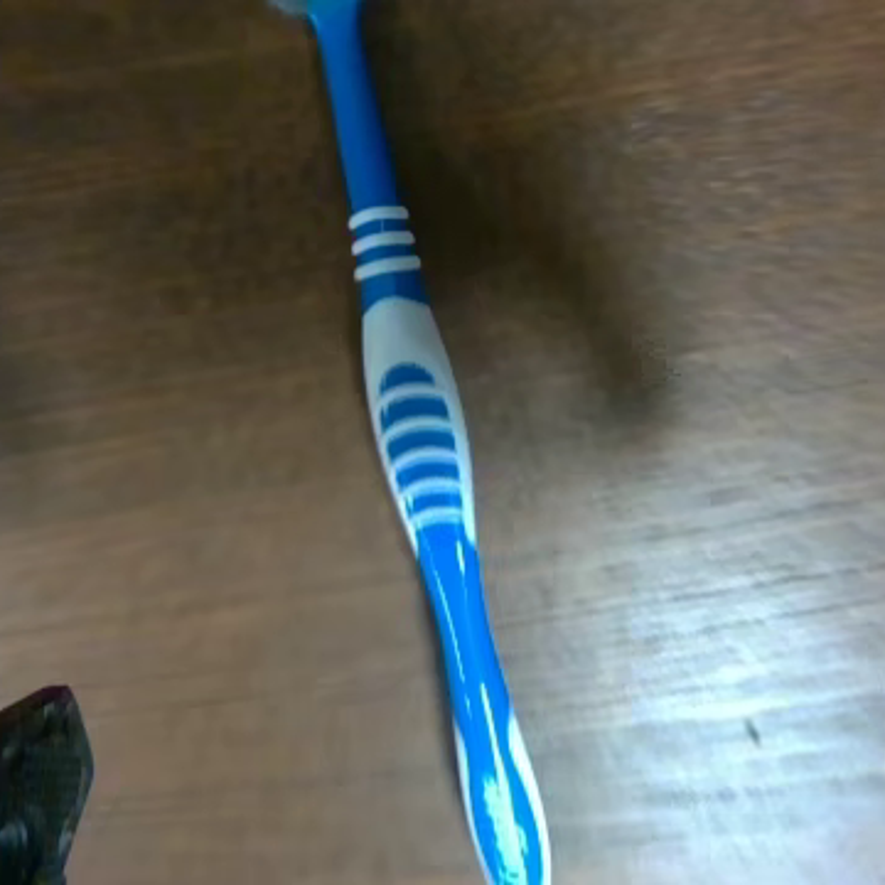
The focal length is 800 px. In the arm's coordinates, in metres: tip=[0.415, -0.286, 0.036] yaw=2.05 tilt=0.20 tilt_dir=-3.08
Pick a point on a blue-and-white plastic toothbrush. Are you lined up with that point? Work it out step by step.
Blue-and-white plastic toothbrush: pixel (421, 468)
Going straight down, the gripper lands at: (449, 598)
Error right in the image ≈ -0.005 m
Error up in the image ≈ 0.023 m
Image right, in the arm's axes = (cos(yaw), sin(yaw)) = (cos(2.05), sin(2.05)) = (-0.461, 0.887)
Image up, in the arm's axes = (-sin(yaw), cos(yaw)) = (-0.887, -0.461)
Move = error right · image right + error up · image up = -0.005 · (-0.461, 0.887) + 0.023 · (-0.887, -0.461) = (-0.018, -0.015) m
Target = tip + move = (0.415, -0.286) + (-0.018, -0.015) = (0.397, -0.301) m
Length of the move = √((-0.018)² + (-0.015)²) = 0.023 m
Lined up (within 0.02 m)? 0.023 ≥ 0.02, so no
